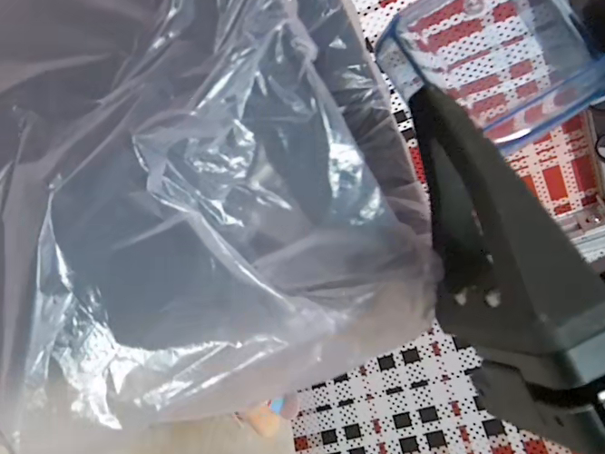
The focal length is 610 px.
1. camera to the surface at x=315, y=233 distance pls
19.8 cm
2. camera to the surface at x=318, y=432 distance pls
96.8 cm
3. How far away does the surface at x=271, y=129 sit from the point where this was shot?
17.9 cm
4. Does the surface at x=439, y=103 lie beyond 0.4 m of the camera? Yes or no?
no
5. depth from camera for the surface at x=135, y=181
16.8 cm
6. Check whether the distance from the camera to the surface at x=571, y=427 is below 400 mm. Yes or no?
yes
